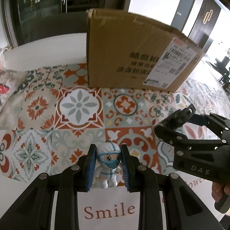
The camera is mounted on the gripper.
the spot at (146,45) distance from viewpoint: 145 millimeters
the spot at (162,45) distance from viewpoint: 142 millimeters
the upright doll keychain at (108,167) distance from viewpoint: 96 millimeters
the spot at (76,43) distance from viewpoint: 334 millimeters
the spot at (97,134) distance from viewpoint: 180 millimeters
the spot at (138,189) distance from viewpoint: 60 millimeters
